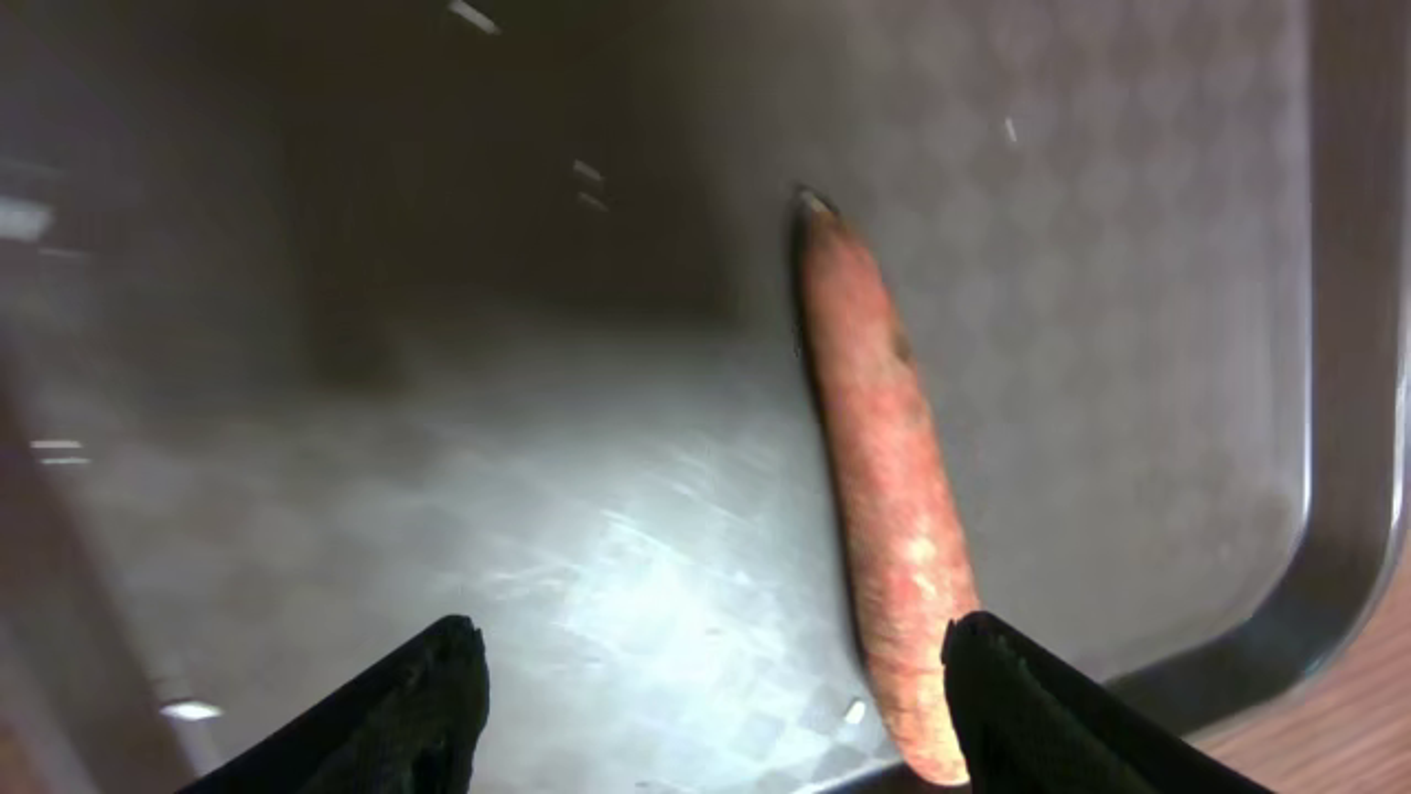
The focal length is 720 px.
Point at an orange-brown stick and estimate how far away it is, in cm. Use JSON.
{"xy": [909, 561], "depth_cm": 14.3}
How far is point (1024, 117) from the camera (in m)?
0.152
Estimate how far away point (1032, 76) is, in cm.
15.0
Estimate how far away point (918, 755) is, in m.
0.152
